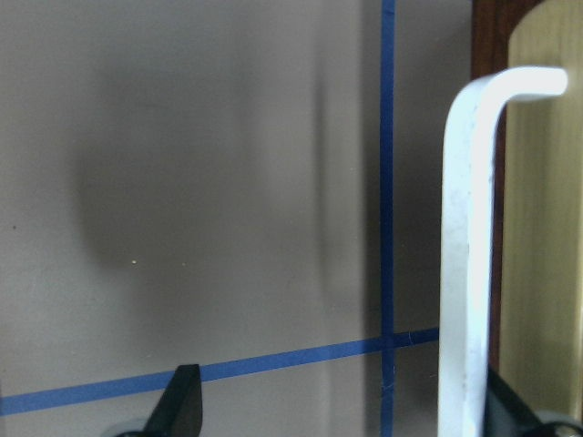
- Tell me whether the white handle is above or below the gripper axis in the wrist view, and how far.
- 0.091 meters up
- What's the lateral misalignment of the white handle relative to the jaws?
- 0.038 meters right
